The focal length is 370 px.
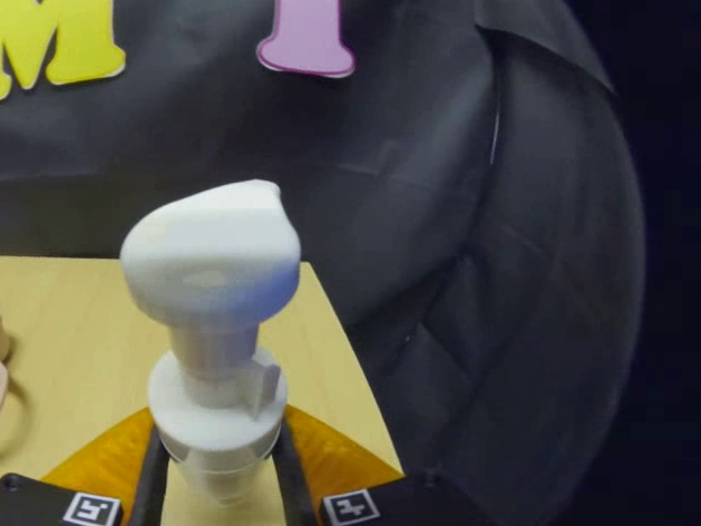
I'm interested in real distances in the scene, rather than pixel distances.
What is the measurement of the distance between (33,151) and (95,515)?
68.3cm

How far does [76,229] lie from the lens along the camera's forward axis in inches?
21.27

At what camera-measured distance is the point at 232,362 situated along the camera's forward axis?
0.260ft

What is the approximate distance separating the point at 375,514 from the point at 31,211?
0.74 metres

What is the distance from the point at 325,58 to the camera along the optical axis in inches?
21.02

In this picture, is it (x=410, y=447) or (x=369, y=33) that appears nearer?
(x=369, y=33)

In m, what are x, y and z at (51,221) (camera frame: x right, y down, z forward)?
(-0.539, -0.104, 0.511)

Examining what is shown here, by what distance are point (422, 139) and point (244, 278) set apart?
0.70 metres

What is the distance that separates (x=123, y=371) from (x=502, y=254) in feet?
2.53

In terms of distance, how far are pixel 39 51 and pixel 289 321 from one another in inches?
26.76

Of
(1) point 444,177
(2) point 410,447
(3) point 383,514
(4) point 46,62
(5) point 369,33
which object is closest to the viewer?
(3) point 383,514

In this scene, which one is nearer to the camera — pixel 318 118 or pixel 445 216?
pixel 318 118

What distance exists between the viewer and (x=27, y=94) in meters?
0.38

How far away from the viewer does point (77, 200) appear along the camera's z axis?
512mm

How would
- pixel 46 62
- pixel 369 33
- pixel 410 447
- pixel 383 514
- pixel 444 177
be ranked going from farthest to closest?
pixel 410 447 → pixel 444 177 → pixel 369 33 → pixel 46 62 → pixel 383 514

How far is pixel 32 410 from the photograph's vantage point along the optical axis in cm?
27.2

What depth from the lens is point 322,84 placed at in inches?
22.14

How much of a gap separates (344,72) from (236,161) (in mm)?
263

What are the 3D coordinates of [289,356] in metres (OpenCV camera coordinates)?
(-0.082, 0.148, 0.500)

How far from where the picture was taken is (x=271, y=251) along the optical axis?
6.8 cm

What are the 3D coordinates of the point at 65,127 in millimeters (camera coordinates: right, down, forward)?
(-445, -280, 438)

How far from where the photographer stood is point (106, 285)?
0.52m

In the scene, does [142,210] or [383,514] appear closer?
[383,514]
